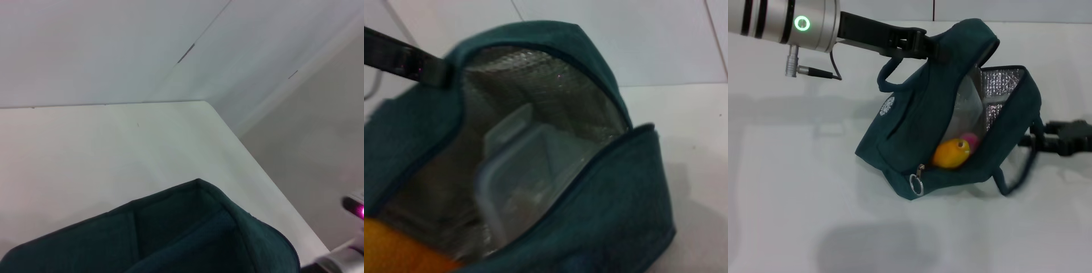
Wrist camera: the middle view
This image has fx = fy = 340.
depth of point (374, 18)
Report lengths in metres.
1.282 metres
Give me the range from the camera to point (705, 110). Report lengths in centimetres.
40.7 centimetres
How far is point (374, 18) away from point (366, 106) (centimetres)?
32.7 centimetres
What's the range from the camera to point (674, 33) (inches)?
17.5 inches
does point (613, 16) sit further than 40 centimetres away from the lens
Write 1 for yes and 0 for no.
1
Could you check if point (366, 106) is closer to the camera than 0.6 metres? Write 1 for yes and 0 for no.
0
